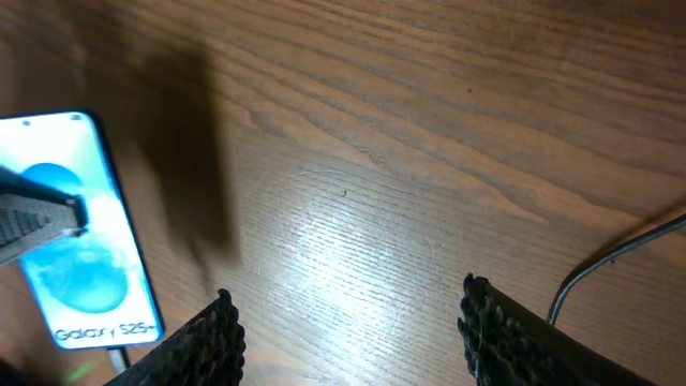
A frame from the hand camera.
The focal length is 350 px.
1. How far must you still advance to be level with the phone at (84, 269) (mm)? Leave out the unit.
101
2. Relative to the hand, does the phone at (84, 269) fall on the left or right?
left
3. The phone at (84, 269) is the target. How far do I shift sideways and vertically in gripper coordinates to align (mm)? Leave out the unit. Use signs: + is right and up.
[-159, -62]
